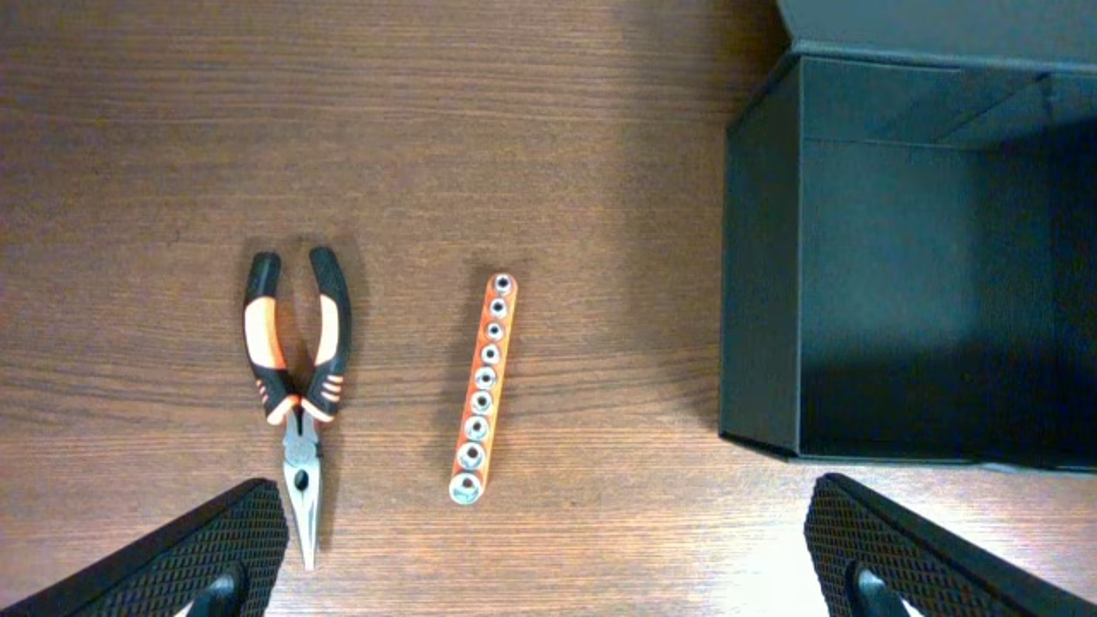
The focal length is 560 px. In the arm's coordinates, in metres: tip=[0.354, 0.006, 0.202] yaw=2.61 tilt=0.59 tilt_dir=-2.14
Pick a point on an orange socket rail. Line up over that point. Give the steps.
Orange socket rail: at (501, 300)
Spot straight below the gripper: (535, 422)
Gap right in the image ≈ -0.019 m
Gap up in the image ≈ 0.064 m
Image right, in the arm's axes = (cos(yaw), sin(yaw)) = (cos(2.61), sin(2.61)) = (-0.862, 0.507)
Image up, in the arm's axes = (-sin(yaw), cos(yaw)) = (-0.507, -0.862)
Move = gap right · image right + gap up · image up = -0.019 · (-0.862, 0.507) + 0.064 · (-0.507, -0.862) = (-0.016, -0.065) m
Target = tip + move = (0.354, 0.006) + (-0.016, -0.065) = (0.338, -0.059) m
Distance to move = √((-0.016)² + (-0.065)²) = 0.067 m
Lined up before moving (within 0.02 m)? 0.067 ≥ 0.02, so no
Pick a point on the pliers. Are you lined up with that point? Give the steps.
Pliers: at (311, 410)
Spot straight below the gripper: (535, 422)
Gap right in the image ≈ -0.115 m
Gap up in the image ≈ 0.006 m
Image right, in the arm's axes = (cos(yaw), sin(yaw)) = (cos(2.61), sin(2.61)) = (-0.862, 0.507)
Image up, in the arm's axes = (-sin(yaw), cos(yaw)) = (-0.507, -0.862)
Move = gap right · image right + gap up · image up = -0.115 · (-0.862, 0.507) + 0.006 · (-0.507, -0.862) = (0.096, -0.063) m
Target = tip + move = (0.354, 0.006) + (0.096, -0.063) = (0.450, -0.057) m
Distance to move = √(0.096² + (-0.063)²) = 0.115 m
Lined up (within 0.02 m)? 0.115 ≥ 0.02, so no
